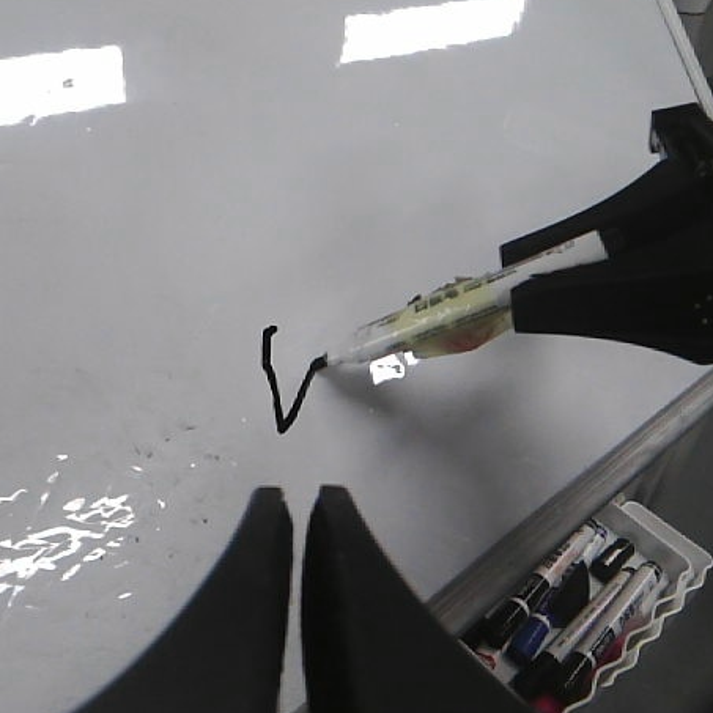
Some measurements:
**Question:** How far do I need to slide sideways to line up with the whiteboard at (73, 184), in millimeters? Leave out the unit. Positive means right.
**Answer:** -80

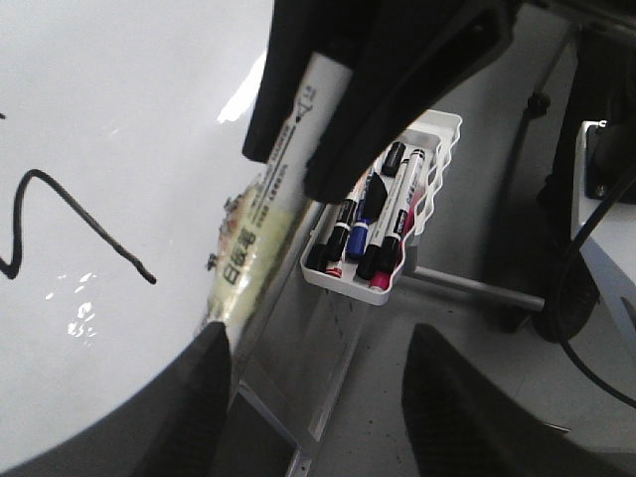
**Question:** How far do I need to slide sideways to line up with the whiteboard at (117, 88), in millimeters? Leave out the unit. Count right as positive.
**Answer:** -101

